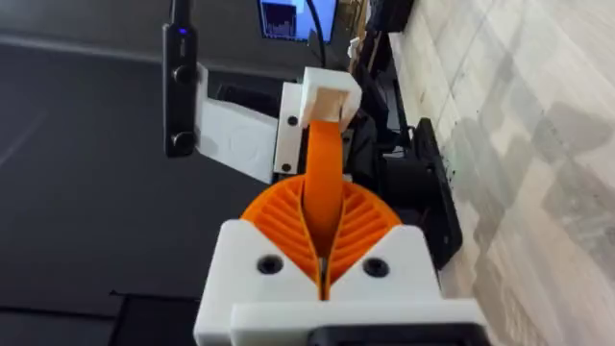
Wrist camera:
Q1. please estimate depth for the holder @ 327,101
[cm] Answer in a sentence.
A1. The distance between the lens and the holder @ 327,101 is 22.0cm.

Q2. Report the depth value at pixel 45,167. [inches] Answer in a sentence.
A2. Along the camera's viewing axis, pixel 45,167 is 105.9in out.

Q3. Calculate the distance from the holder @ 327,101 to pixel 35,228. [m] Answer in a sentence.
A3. The distance of the holder @ 327,101 from pixel 35,228 is about 2.920m.

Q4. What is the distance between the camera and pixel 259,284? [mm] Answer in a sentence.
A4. Pixel 259,284 is at a depth of 126mm.

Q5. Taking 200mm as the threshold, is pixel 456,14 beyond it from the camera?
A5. yep

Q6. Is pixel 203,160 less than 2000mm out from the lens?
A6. nope

